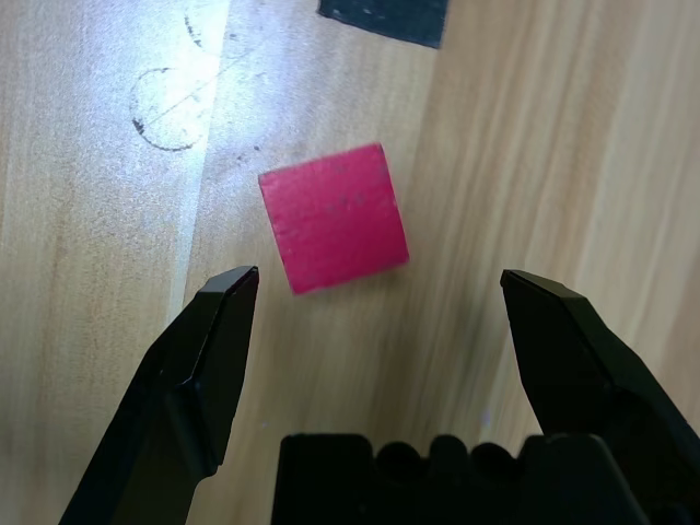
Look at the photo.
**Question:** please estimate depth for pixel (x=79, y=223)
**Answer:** 14.8 cm

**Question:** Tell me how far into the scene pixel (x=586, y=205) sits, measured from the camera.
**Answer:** 16.0 cm

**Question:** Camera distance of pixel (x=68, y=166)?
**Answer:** 14.6 cm

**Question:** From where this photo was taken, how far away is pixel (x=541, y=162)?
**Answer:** 15.8 cm

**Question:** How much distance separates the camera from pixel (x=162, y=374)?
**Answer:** 7.9 cm

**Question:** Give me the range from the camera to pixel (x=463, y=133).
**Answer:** 15.6 cm

